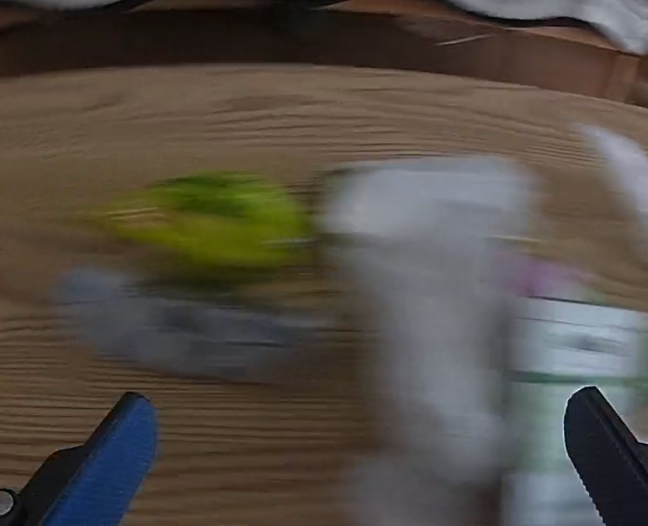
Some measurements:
In camera coordinates, pixel (198, 37) has a depth of 134.7cm.
The image puts pixel (422, 60) at a depth of 139.7cm.
Measured in 3D, the distance from pixel (156, 241) to pixel (422, 60) is 138.5cm.
The distance from the camera to pixel (625, 223) is 29.5cm.
The camera sees pixel (234, 400) at a depth of 19.7cm.
Pixel (278, 157) lies at roughly 30.0cm from the camera.
The scene depth at pixel (156, 241) is 18.6cm.
